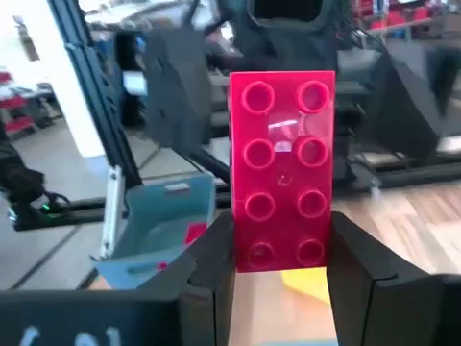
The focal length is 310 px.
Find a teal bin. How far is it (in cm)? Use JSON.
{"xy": [171, 206], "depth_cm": 52.0}
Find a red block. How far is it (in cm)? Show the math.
Location: (281, 101)
Endpoints: (282, 72), (282, 269)
Apparent size = 269 - 72 = 197 px
Actual size ≈ 6.0 cm
Distance from the camera = focal length × actual size / apparent size = 310 × 6.0 / 197 = 9.4 cm
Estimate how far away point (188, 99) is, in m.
0.147
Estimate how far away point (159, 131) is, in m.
0.165
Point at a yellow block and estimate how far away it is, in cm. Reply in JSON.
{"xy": [305, 280], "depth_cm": 33.4}
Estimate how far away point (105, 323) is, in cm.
3.6
